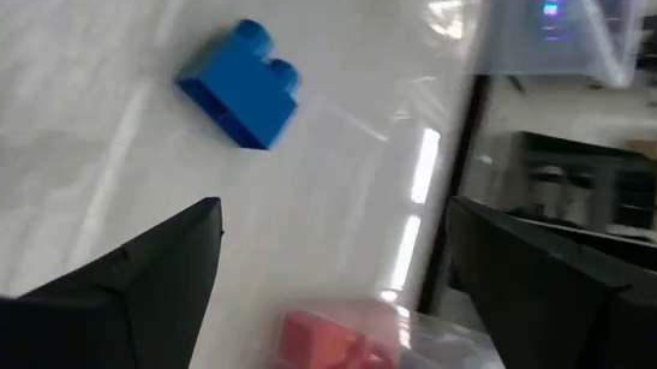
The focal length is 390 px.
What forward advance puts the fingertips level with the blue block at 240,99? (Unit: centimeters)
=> 12.7
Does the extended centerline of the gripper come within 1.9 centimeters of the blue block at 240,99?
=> Nope.
